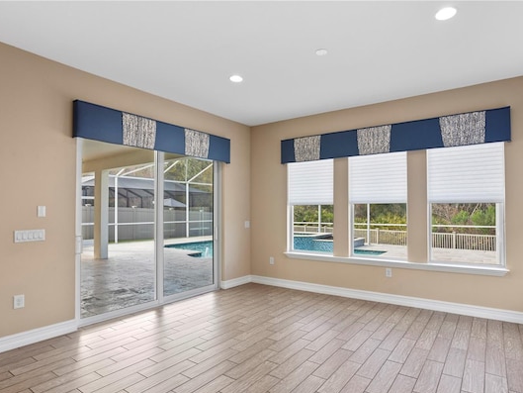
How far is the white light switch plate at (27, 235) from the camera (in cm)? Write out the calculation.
Endpoints: (13, 236), (45, 234)
Real span ≈ 32.4 cm
Apparent span = sqrt((45 - 13)^2 + (236 - 234)^2) = 32 px
Focal length ≈ 320 px
Distance = focal length * real span / apparent span = 320 * 32.4 / 32 = 324.0 cm
